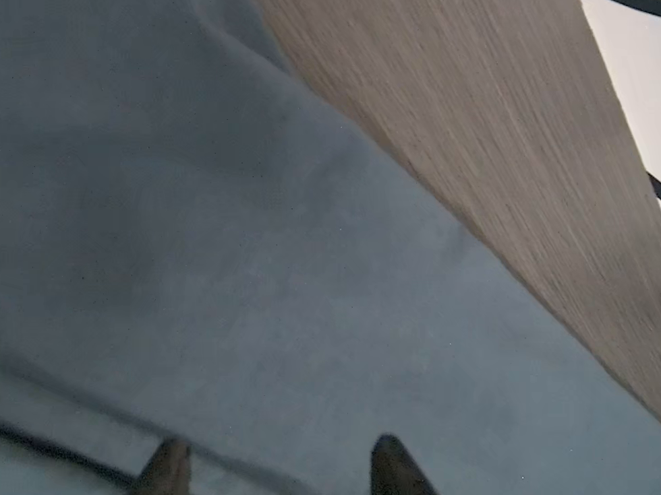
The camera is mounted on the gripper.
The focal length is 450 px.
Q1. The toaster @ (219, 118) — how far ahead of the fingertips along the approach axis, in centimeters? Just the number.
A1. not in frame

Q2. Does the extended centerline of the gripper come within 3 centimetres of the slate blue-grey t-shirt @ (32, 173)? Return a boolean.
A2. false

